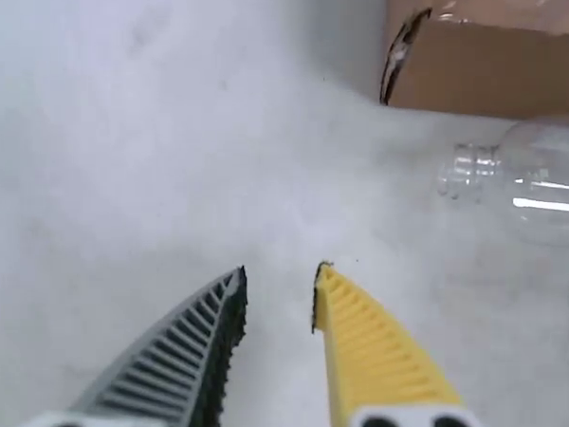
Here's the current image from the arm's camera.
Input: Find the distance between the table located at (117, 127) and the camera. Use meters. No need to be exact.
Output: 0.17
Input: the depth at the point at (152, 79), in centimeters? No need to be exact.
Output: 17
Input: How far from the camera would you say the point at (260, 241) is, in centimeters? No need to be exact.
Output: 15
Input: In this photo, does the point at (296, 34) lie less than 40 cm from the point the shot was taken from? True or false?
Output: true
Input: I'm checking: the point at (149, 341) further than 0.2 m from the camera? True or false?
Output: false
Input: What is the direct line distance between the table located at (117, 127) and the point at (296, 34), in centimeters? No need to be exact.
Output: 8
